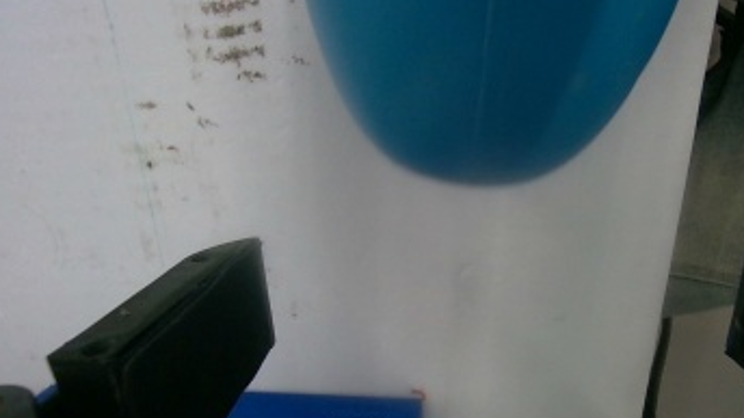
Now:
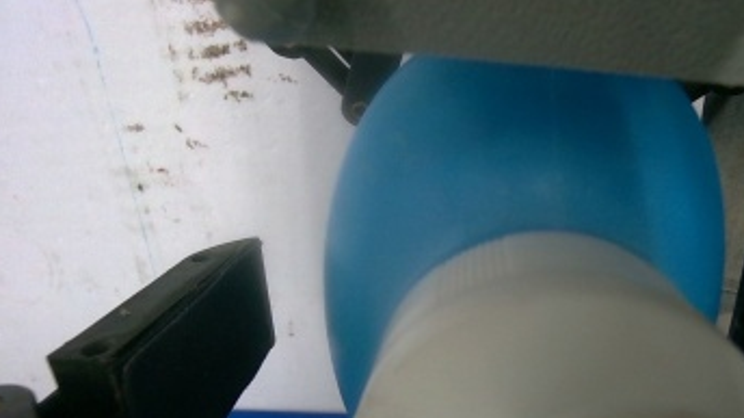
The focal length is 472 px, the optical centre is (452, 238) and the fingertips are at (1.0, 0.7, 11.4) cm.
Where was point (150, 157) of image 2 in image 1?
[161, 134]
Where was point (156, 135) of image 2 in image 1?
[168, 113]
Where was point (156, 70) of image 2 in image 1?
[171, 48]
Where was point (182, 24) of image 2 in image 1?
[199, 4]
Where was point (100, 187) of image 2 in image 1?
[109, 163]
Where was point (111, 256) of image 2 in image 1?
[117, 233]
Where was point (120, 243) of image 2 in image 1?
[126, 220]
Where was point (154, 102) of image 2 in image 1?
[168, 80]
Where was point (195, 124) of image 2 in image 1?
[207, 103]
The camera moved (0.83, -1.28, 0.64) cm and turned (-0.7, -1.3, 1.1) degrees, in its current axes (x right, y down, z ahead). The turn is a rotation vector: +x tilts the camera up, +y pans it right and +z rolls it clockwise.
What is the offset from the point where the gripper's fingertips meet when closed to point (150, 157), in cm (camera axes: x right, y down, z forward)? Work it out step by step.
In image 1: (161, 134)
Lens distortion: small
Without the rotation = (161, 134) rotated by (0.7, 1.3, -1.1) degrees = (173, 135)
Parallax in x = 173 - 150 = 23 px
Pixels from centre = 173 - 452 = -279 px
Depth = (focal length * move right - pixels from centre * move ahead) / parallax = (472 * 0.83 - (-279) * 0.64) / 23 = (391.76 - (-178.56)) / 23 = 570.32 / 23 = 24.8 cm
Right of the camera ~ -16.1 cm
Down from the camera ~ -4.3 cm
Offset = (right, down, depth) - fingertips = (-16.1, -4.3, 24.8) - (1.0, 0.7, 11.4) = (-17.1, -5.0, 13.4) cm
Would closing now pinch that exact spot? no
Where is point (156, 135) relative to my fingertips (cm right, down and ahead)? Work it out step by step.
In image 1: (168, 113)
Lens distortion: small
Without the rotation = (168, 113) rotated by (0.7, 1.3, -1.1) degrees = (179, 114)
Parallax in x = 179 - 156 = 23 px
Pixels from centre = 179 - 452 = -273 px
Depth = (focal length * move right - pixels from centre * move ahead) / parallax = (472 * 0.83 - (-273) * 0.64) / 23 = (391.76 - (-174.72)) / 23 = 566.48 / 23 = 24.6 cm
Right of the camera ~ -15.6 cm
Down from the camera ~ -5.5 cm
Offset = (right, down, depth) - fingertips = (-15.6, -5.5, 24.6) - (1.0, 0.7, 11.4) = (-16.6, -6.2, 13.2) cm
Would closing now pinch that exact spot? no
